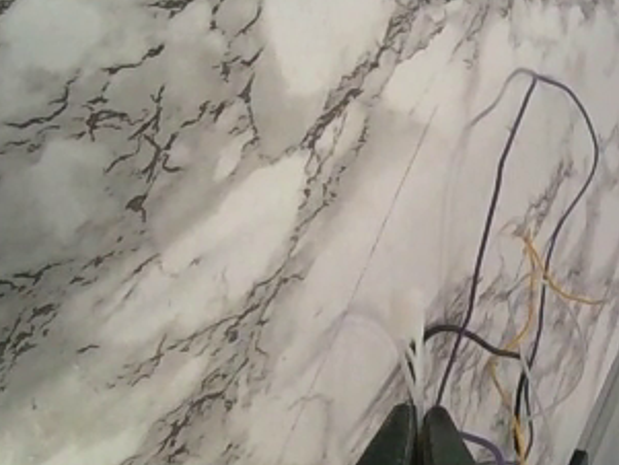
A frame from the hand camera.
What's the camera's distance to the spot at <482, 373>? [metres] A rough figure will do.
0.35 m
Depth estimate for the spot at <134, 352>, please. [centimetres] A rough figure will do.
17 cm
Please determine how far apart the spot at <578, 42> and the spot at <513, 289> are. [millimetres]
149 mm
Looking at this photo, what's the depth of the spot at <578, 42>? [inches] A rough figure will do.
17 in
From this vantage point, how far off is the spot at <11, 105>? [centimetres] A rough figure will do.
14 cm
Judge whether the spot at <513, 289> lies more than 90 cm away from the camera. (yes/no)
no
